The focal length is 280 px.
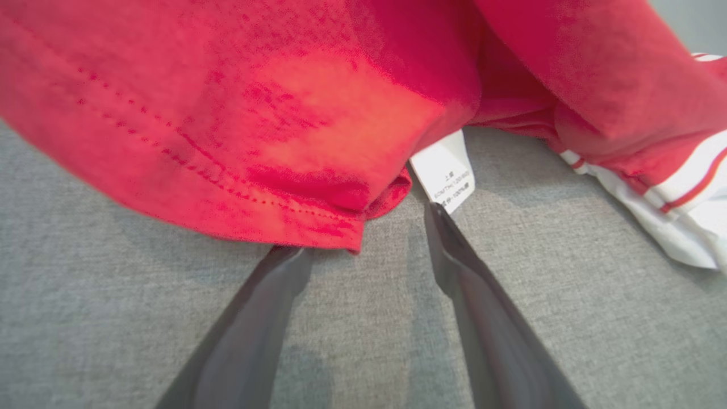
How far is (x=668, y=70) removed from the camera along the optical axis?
7.6 cm

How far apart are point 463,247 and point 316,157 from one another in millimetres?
50

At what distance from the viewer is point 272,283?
72mm

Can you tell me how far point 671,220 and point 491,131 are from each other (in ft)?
0.308

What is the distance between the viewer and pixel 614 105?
0.282 ft

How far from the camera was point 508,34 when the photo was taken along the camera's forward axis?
3.28 inches

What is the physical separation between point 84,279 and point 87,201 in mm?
30

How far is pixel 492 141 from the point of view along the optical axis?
0.147 metres

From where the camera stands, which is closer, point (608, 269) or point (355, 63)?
point (355, 63)

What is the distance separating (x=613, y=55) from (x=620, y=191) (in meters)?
0.093

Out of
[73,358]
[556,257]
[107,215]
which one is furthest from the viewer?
[556,257]

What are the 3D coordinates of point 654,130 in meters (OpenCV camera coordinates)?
(0.105, -0.024, 0.095)

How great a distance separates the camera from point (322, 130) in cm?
7.9

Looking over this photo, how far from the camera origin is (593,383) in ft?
0.318

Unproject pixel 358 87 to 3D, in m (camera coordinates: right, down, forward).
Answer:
(-0.001, -0.032, 0.083)

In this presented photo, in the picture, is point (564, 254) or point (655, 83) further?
point (564, 254)

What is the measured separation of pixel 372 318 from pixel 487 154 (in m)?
0.099

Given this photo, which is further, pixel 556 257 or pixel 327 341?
pixel 556 257

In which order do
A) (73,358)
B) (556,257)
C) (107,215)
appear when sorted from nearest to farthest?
(73,358) < (107,215) < (556,257)

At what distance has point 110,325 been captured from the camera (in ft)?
0.267

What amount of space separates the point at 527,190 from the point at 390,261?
0.265ft

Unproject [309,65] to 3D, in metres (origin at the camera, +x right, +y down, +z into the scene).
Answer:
(-0.014, -0.036, 0.076)

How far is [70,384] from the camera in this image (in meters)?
0.073
